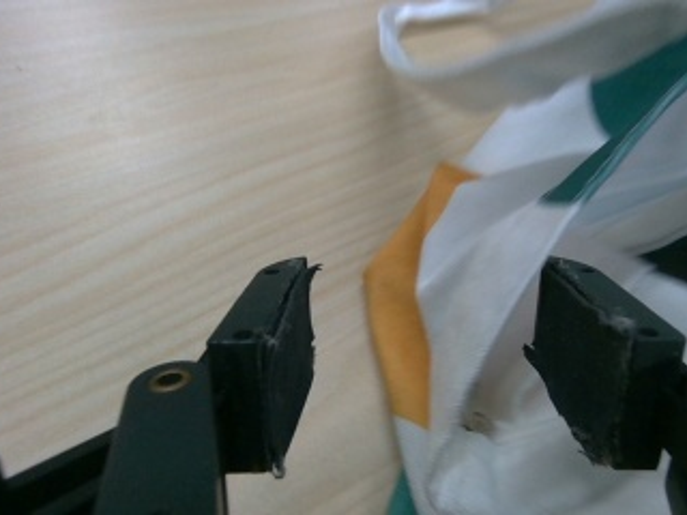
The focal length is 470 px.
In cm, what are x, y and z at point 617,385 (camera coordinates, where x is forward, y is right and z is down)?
(6.8, 4.2, 2.0)

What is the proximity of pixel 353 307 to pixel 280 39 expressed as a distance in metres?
0.19

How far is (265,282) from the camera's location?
9.2cm

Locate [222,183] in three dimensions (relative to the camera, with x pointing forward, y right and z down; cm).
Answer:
(21.6, -5.4, -3.4)

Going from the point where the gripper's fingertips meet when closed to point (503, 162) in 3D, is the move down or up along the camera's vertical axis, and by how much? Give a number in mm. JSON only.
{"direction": "up", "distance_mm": 54}

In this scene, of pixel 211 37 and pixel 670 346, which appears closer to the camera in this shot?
pixel 670 346

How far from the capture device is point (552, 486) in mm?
143

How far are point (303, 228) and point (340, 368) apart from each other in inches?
2.55

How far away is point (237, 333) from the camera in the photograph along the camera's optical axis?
0.07 m

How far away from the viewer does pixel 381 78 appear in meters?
0.27

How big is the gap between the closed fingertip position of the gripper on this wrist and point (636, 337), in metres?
0.05

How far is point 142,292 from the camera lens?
0.18 m

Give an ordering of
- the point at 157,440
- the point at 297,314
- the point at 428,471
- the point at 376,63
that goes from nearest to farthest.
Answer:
the point at 157,440 < the point at 297,314 < the point at 428,471 < the point at 376,63

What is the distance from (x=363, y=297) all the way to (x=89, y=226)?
11.6 cm

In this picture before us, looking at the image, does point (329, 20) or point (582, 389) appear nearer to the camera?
point (582, 389)

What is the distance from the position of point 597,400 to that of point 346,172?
0.17 m

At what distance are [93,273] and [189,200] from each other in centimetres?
4.8

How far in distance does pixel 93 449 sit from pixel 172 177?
0.545 ft

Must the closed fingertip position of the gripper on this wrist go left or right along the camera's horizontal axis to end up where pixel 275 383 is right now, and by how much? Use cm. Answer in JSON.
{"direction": "left", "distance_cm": 3.2}

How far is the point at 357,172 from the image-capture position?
225 mm

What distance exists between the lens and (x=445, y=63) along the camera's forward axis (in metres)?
0.29

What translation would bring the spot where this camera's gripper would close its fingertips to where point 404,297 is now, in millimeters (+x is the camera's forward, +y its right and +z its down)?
(71, 3, 9)

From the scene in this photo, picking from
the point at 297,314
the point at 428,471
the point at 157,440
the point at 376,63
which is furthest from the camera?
the point at 376,63

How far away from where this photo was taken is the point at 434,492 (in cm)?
14.2

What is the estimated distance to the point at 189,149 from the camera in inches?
8.93

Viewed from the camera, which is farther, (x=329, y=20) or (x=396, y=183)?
(x=329, y=20)

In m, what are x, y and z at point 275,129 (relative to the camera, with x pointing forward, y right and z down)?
(0.239, -0.034, -0.065)
